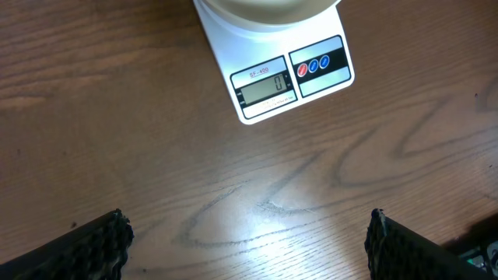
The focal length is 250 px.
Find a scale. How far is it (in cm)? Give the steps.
Location: (285, 65)
Edges: (218, 64), (339, 18)
Span in pixels = √((339 − 218)² + (64 − 18)²) = 129 px
Real span ≈ 15.3 cm
Depth = focal length × real span ÷ span in pixels = 250 × 15.3 ÷ 129 = 29.7 cm
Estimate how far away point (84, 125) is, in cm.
28.7
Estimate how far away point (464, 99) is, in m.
0.346
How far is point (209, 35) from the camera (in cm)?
27.8
